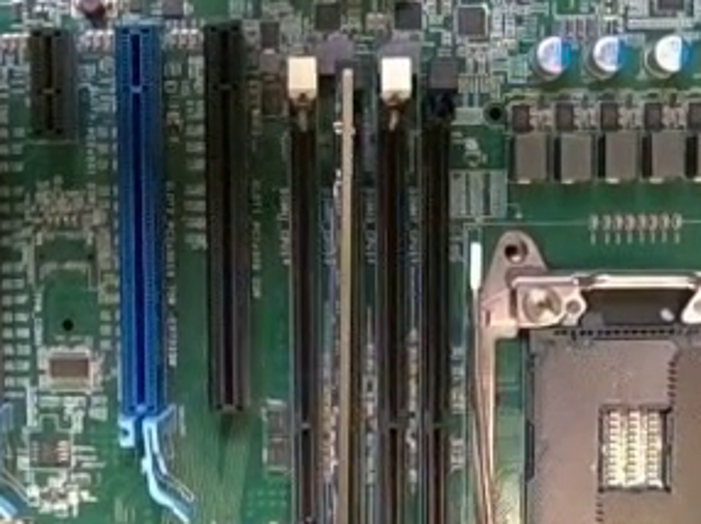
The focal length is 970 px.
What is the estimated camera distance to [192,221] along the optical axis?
22.9 cm

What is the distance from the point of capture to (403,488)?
231mm

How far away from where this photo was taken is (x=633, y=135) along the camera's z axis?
0.23 meters

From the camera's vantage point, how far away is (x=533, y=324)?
228 millimetres

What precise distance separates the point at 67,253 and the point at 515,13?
12.0 cm

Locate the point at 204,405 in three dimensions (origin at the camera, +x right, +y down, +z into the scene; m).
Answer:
(-0.035, 0.035, 0.231)

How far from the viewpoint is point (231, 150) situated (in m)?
0.23

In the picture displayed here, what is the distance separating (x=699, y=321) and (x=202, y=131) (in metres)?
0.12

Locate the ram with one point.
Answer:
(349, 273)

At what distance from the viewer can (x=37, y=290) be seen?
0.748 ft

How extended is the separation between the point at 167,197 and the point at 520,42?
3.56 inches

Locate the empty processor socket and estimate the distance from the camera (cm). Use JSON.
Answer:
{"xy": [626, 429], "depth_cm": 23.4}

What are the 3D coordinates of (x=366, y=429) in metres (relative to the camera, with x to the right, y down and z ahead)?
(0.003, 0.040, 0.231)

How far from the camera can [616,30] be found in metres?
0.23

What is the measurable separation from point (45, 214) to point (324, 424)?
3.31 inches

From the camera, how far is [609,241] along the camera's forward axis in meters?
0.23
